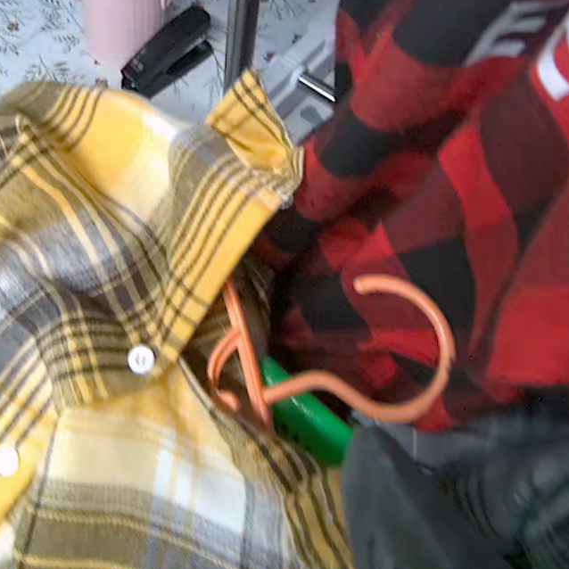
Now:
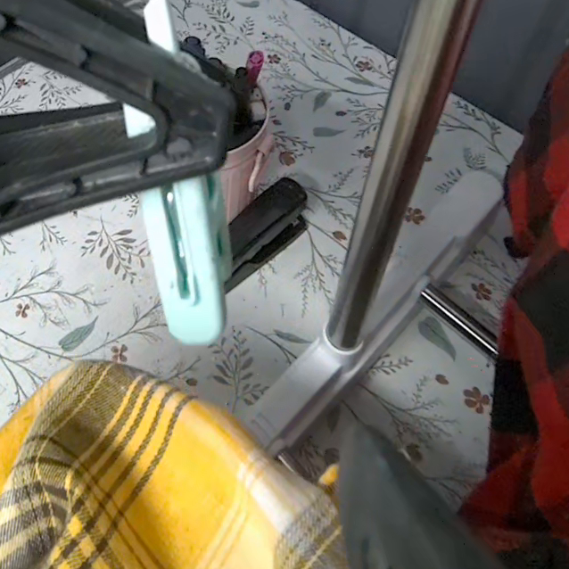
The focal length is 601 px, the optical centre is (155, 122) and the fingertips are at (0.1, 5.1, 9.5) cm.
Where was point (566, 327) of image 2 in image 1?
[369, 5]
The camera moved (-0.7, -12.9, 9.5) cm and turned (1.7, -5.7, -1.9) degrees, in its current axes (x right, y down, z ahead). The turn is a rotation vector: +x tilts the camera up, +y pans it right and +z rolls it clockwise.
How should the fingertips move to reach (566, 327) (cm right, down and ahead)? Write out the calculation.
Same point in image 1: (369, 5)
Lens distortion: small, but non-square pixels can throw off triangulation
Estimated depth ≈ 24.7 cm
Right of the camera ≈ 17.0 cm
Down from the camera ≈ 7.9 cm
From the fingertips = (right, down, depth) - fingertips = (17.0, 7.9, 24.7) - (0.1, 5.1, 9.5) = (16.9, 2.8, 15.2) cm
Is that point where the fingertips would close? no
